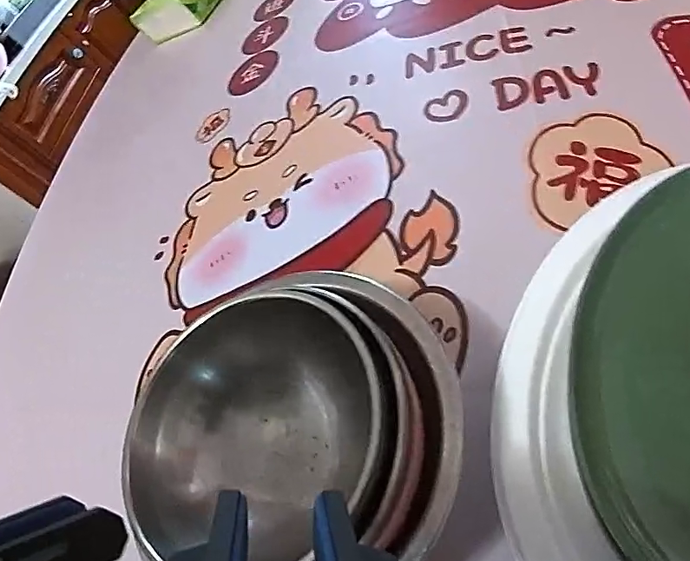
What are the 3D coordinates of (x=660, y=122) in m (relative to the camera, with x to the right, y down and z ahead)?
(0.173, -0.093, 0.246)

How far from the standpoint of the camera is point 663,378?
157mm

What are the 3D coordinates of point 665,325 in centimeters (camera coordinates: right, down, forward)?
(11.5, 1.1, 16.5)

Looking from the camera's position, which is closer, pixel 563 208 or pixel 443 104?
pixel 563 208

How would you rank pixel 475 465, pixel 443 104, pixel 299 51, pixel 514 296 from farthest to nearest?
pixel 299 51
pixel 443 104
pixel 514 296
pixel 475 465

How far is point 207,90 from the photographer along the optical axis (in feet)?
1.598

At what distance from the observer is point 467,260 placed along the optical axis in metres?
0.256

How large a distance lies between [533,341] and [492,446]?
4.4cm

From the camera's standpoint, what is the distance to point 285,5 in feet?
1.704

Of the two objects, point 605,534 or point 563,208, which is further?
point 563,208

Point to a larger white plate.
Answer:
[534,378]

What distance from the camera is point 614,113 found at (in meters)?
0.262

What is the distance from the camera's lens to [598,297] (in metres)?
0.178

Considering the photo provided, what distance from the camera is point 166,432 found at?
7.54 inches

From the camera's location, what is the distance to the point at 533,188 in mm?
261

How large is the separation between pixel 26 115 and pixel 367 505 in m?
1.563

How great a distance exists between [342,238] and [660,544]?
22.4cm

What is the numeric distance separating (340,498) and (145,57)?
0.701 m
